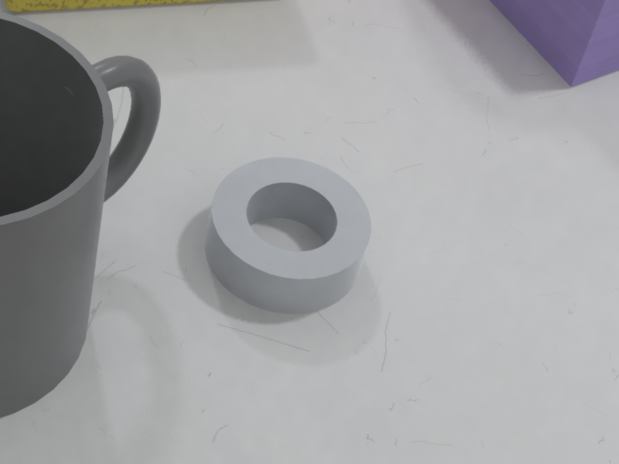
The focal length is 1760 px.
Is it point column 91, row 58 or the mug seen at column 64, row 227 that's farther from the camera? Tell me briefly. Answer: Looks like point column 91, row 58.
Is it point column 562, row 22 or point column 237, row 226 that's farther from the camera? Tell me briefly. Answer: Looks like point column 562, row 22.
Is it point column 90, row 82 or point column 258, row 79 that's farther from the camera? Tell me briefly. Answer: Looks like point column 258, row 79.
